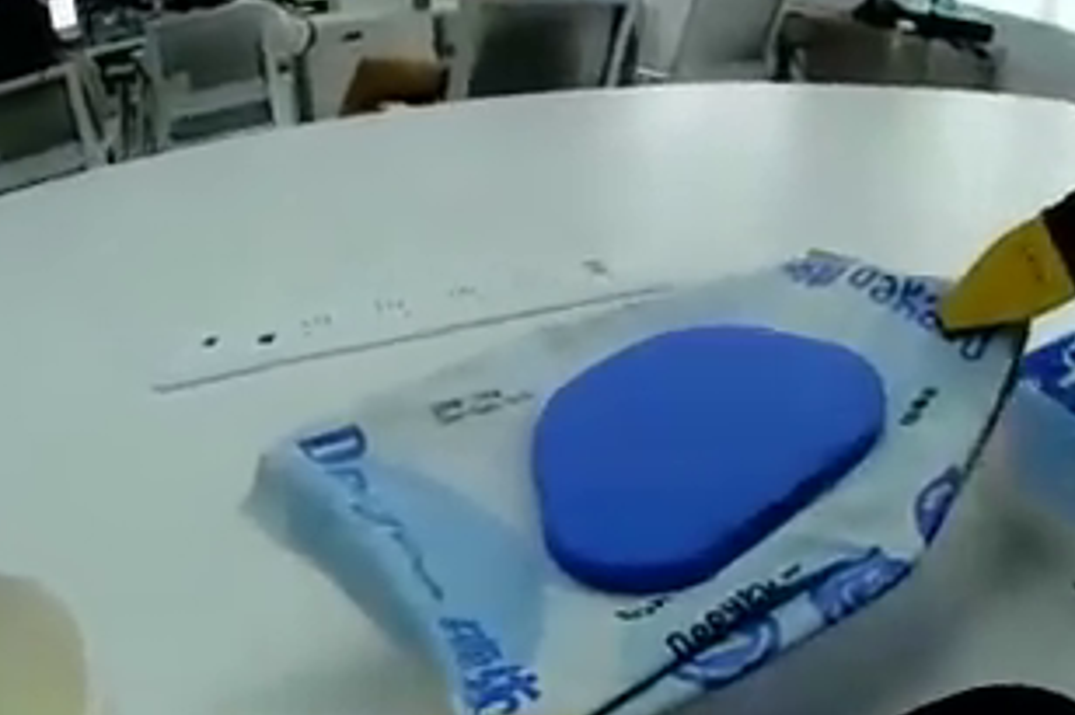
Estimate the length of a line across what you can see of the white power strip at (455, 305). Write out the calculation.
Real size ~ 27.4 cm
Endpoints: (164, 365), (623, 272)
Apparent size = sqrt((623 - 164)**2 + (365 - 272)**2) = 468 px
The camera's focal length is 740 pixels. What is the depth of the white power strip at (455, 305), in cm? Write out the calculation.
Depth = focal length * real size / apparent size = 740 * 27.4 / 468 = 43.3 cm
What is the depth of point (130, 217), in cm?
61.2
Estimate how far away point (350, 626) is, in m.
0.23
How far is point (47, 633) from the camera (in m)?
0.12
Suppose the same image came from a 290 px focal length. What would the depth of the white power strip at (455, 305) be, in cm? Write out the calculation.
Depth = focal length * real size / apparent size = 290 * 27.4 / 468 = 17.0 cm
